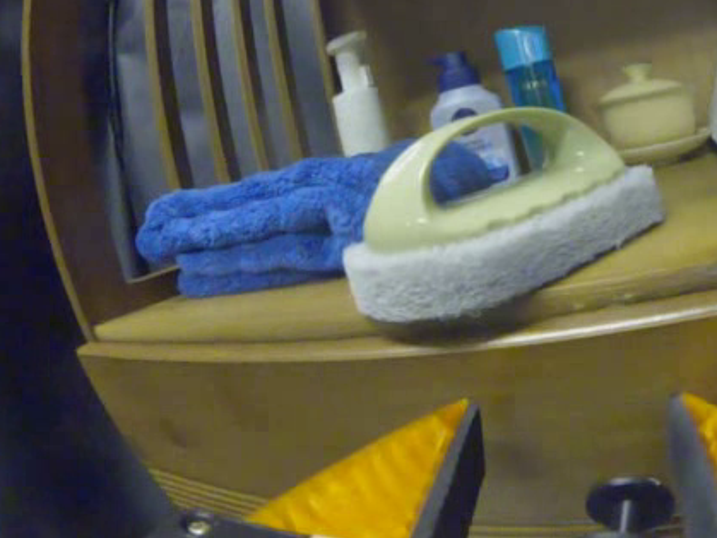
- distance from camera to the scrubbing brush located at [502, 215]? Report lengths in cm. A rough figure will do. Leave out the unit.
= 16
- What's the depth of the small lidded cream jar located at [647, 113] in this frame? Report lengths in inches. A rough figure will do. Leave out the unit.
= 13
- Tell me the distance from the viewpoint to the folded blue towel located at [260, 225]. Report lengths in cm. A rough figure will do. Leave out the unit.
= 27
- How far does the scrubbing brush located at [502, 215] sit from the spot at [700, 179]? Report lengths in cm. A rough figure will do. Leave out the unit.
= 16
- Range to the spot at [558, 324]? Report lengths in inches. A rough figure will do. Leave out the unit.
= 6
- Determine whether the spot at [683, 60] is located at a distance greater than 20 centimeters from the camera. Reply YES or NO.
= YES
